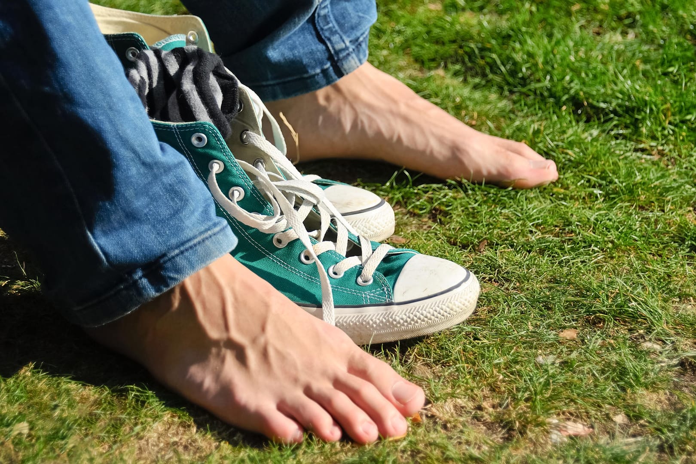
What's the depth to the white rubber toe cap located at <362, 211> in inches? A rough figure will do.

33

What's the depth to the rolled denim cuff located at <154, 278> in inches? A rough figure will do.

26

